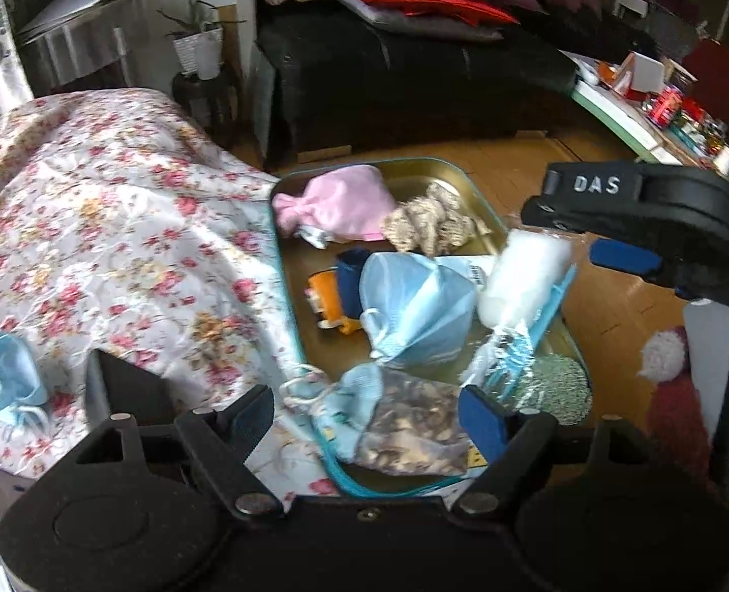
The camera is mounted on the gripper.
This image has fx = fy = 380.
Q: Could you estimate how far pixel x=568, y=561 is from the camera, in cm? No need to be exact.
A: It's about 4 centimetres away.
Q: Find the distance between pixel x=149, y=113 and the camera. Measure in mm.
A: 443 millimetres, roughly.
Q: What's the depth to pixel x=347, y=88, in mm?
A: It's about 802 millimetres away.
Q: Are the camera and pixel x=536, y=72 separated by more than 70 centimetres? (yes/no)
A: yes
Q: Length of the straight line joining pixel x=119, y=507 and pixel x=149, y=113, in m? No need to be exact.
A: I get 0.57 metres.
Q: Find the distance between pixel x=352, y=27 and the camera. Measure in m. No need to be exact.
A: I'd say 0.78 metres.
